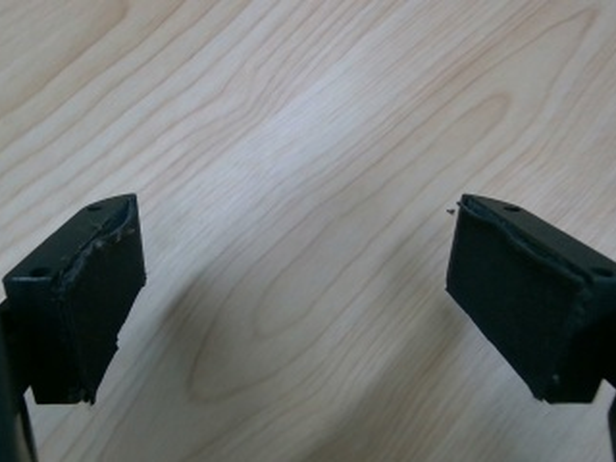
Tell me the distance from the viewpoint to the surface at x=516, y=326. Answer in inches. Roughly is fine. Write numbers in words.
=> Three inches
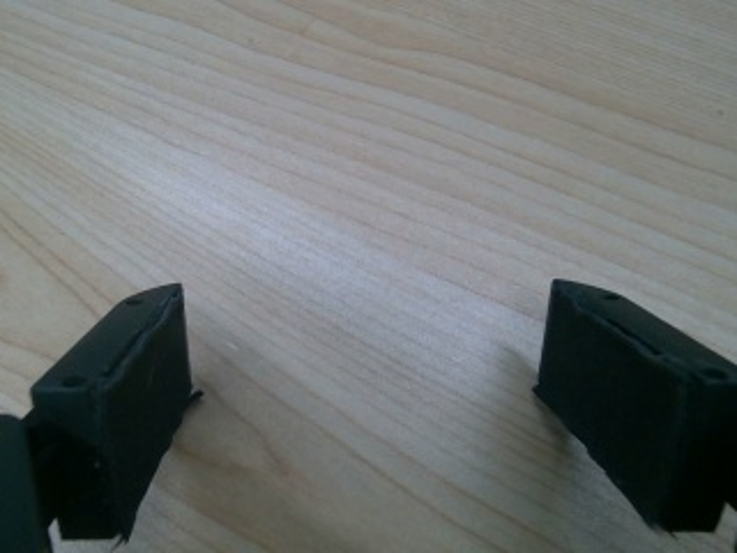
Tell me the distance from the viewpoint to the surface at x=84, y=134. Answer in inches. Roughly is fine. Write numbers in words.
=> Five inches
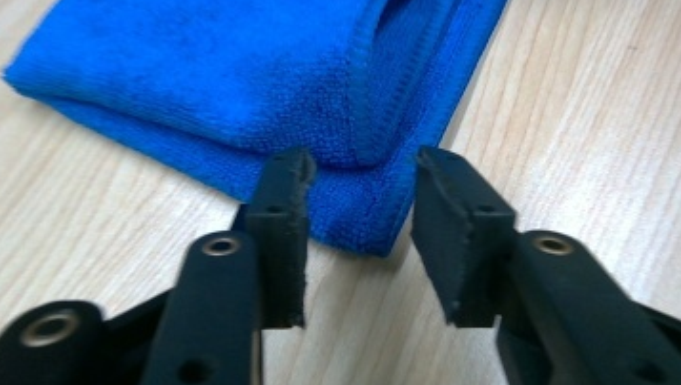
Tell me the distance from the viewpoint to the surface at x=268, y=10. Answer in inches. Roughly is fine. Write numbers in words.
=> Six inches
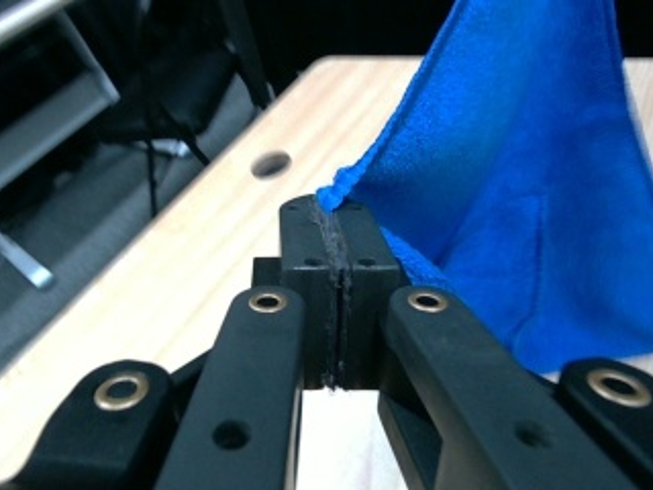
Tell me the distance from the viewpoint to the surface at x=107, y=337. Answer in inches. Roughly is fine. Write numbers in words.
=> Sixteen inches
